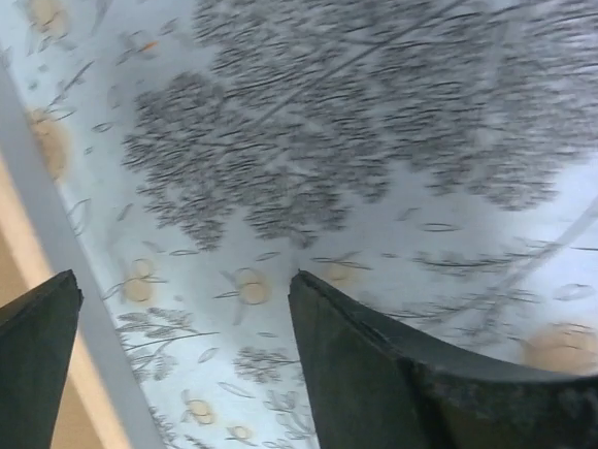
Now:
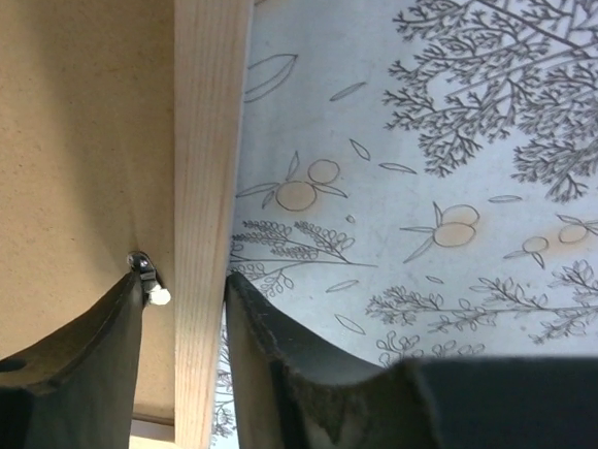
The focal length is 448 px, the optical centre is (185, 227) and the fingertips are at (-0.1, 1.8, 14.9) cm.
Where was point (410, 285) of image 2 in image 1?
[254, 343]
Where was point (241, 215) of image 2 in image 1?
[113, 312]
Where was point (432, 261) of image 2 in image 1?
[254, 319]
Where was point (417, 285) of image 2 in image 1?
[258, 342]
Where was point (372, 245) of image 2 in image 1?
[205, 315]
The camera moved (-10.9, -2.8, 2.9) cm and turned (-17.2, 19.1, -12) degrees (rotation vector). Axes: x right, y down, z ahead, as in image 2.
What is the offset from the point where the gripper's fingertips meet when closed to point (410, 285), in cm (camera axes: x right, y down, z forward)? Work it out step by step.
Match in image 1: (254, 343)
Lens distortion: small
With the camera's turn undone = (254, 343) rotated by (17.2, -19.1, 12) degrees = (92, 202)
Parallax in x = 92 - 410 = -318 px
Pixels from centre = 92 - 185 = -93 px
Depth = (focal length * move right - pixels from centre * move ahead) / parallax = (448 * (-10.9) - (-93) * 2.9) / (-318) = (-4883.2 - (-269.7)) / (-318) = -4613.5 / (-318) = 14.5 cm
Right of the camera = (x - centre x) * depth / focal length = (410 - 185) * 14.5 / 448 = 7.3 cm
Down from the camera = (y - centre y) * depth / focal length = (285 - 227) * 14.5 / 448 = 1.9 cm
From the fingertips = (right, down, depth) - fingertips = (7.3, 1.9, 14.5) - (-0.1, 1.8, 14.9) = (7.4, 0.1, -0.4) cm
Between the fingers? no
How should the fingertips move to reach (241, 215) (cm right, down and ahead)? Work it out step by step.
Match in image 1: (113, 312)
Lens distortion: small
With the camera's turn undone = (113, 312) rotated by (17.2, -19.1, 12) degrees = (-58, 142)
Parallax in x = -58 - 241 = -299 px
Pixels from centre = -58 - 185 = -243 px
Depth = (focal length * move right - pixels from centre * move ahead) / parallax = (448 * (-10.9) - (-243) * 2.9) / (-299) = (-4883.2 - (-704.7)) / (-299) = -4178.5 / (-299) = 14.0 cm
Right of the camera = (x - centre x) * depth / focal length = (241 - 185) * 14.0 / 448 = 1.8 cm
Down from the camera = (y - centre y) * depth / focal length = (215 - 227) * 14.0 / 448 = -0.4 cm
From the fingertips = (right, down, depth) - fingertips = (1.8, -0.4, 14.0) - (-0.1, 1.8, 14.9) = (1.9, -2.2, -0.9) cm
Between the fingers? no
